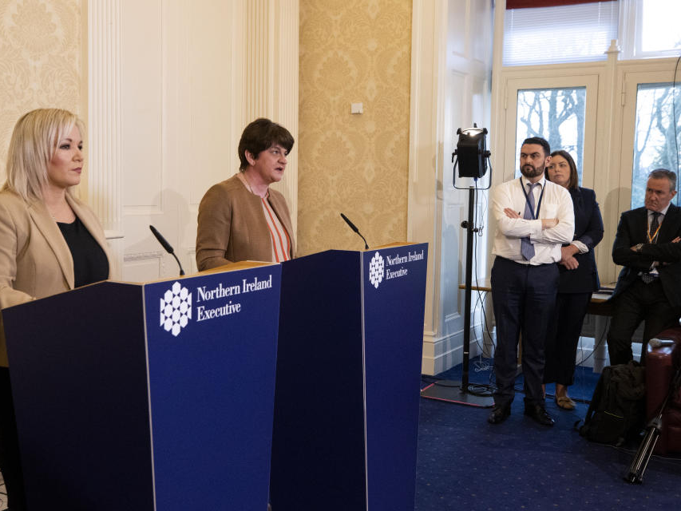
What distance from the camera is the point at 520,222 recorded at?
12.9 ft

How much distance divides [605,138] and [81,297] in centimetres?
501

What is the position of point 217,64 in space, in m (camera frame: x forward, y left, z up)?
(4.77, 0.82, 1.27)

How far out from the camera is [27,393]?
1.33 metres

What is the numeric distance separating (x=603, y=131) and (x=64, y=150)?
14.9ft

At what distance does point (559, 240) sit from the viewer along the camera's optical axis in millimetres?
3972

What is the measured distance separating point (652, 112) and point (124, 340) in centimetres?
511

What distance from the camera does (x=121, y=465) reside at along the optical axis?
3.95ft

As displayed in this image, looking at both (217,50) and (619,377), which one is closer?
(619,377)

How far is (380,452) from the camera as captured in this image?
203 centimetres

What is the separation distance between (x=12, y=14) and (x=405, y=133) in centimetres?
272

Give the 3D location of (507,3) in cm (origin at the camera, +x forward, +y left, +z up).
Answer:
(576, -134, 202)

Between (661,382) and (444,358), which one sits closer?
(661,382)

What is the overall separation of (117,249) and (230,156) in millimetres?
1371

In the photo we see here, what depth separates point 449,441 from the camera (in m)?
3.79

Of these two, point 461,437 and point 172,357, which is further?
point 461,437

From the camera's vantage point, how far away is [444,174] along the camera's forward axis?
5.06 m

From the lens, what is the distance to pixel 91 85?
358 centimetres

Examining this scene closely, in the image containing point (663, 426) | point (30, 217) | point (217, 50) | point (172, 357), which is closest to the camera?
point (172, 357)

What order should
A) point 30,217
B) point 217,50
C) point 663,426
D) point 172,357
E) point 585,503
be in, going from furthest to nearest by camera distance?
point 217,50 → point 663,426 → point 585,503 → point 30,217 → point 172,357

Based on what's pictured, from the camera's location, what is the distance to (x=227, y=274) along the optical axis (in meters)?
1.30

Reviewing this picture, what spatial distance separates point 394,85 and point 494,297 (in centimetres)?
180

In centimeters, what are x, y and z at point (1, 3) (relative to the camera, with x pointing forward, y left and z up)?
(317, 151, 112)
